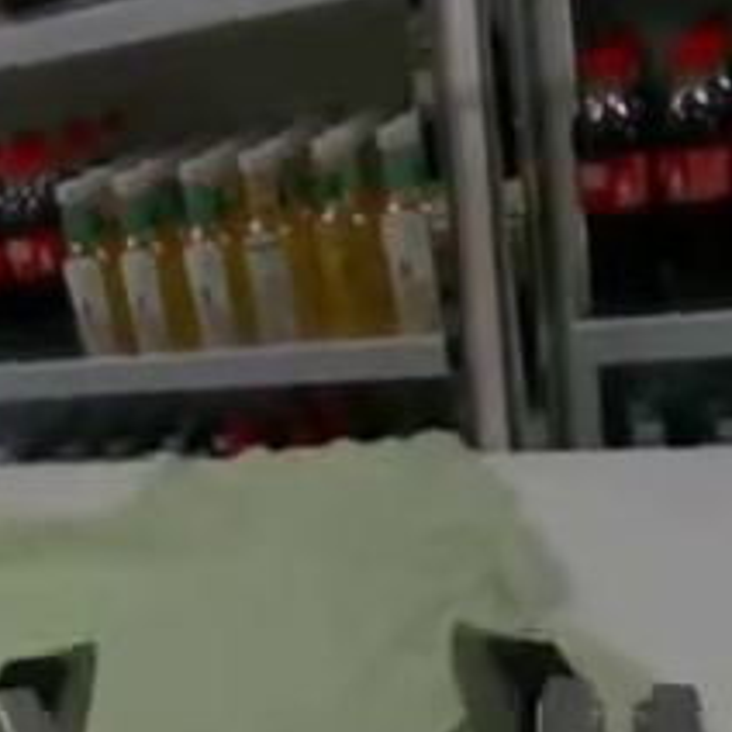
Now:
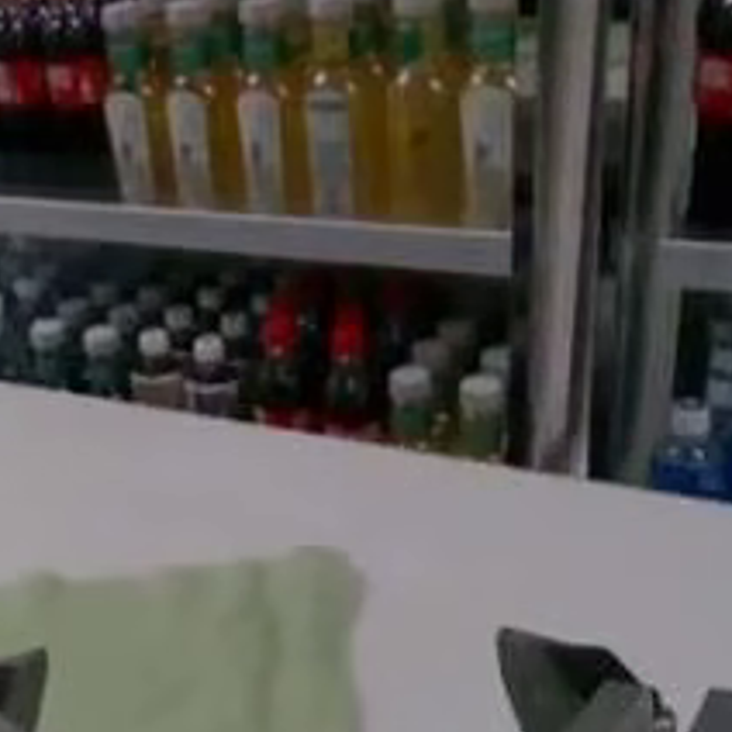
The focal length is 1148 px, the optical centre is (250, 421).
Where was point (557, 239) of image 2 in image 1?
[482, 336]
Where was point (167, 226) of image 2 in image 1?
[129, 373]
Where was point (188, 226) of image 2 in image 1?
[148, 370]
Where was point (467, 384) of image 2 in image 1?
hidden
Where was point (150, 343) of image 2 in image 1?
hidden
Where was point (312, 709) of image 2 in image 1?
[355, 615]
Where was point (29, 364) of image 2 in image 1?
hidden
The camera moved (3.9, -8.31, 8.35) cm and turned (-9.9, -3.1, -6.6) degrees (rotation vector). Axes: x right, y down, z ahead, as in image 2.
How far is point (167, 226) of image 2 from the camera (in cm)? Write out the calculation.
Match in image 1: (129, 373)
Lens distortion: small
With the camera's turn undone = (129, 373) rotated by (9.9, 3.1, 6.6) degrees = (207, 161)
Shift in y = 161 − 226 = -65 px
Pixels from centre = 161 − 421 = -260 px
Depth = (focal length × move down − pixels from centre × move ahead) ÷ shift = (1148 × (-8.31) − (-260) × 8.35) ÷ (-65) = (-9539.88 − (-2171)) ÷ (-65) = -7368.88 ÷ (-65) = 113.4 cm
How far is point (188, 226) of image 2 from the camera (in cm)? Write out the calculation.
Match in image 1: (148, 370)
Lens distortion: small
With the camera's turn undone = (148, 370) rotated by (9.9, 3.1, 6.6) degrees = (227, 160)
Shift in y = 160 − 226 = -66 px
Pixels from centre = 160 − 421 = -261 px
Depth = (focal length × move down − pixels from centre × move ahead) ÷ shift = (1148 × (-8.31) − (-261) × 8.35) ÷ (-66) = (-9539.88 − (-2179.35)) ÷ (-66) = -7360.53 ÷ (-66) = 111.5 cm
